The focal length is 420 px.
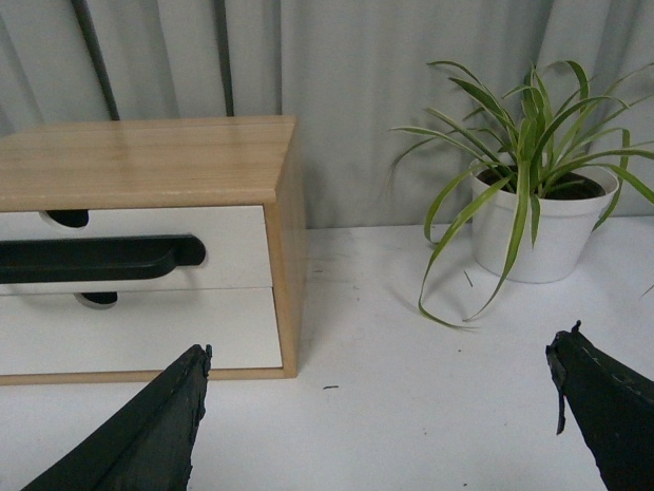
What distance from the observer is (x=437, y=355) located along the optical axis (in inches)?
18.29

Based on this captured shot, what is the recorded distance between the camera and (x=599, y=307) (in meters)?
0.527

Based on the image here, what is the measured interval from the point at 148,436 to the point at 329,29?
57.5 cm

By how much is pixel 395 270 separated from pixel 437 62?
0.295 m

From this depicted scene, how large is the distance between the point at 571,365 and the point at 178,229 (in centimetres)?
30.8

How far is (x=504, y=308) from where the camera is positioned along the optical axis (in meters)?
0.531

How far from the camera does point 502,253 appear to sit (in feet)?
1.845

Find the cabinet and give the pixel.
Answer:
[147, 158]

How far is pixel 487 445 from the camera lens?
367mm

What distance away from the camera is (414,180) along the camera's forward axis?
0.680 m

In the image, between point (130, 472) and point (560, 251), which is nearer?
point (130, 472)

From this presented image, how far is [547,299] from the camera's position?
545mm

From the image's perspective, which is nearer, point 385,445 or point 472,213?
point 385,445

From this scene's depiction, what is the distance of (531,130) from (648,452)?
493 mm

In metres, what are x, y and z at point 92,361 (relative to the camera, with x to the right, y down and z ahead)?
(-0.240, 0.119, 0.425)

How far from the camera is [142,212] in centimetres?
33.5

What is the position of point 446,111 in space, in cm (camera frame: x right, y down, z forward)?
(17.6, -19.7, 61.8)

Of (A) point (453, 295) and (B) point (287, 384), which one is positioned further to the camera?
(A) point (453, 295)
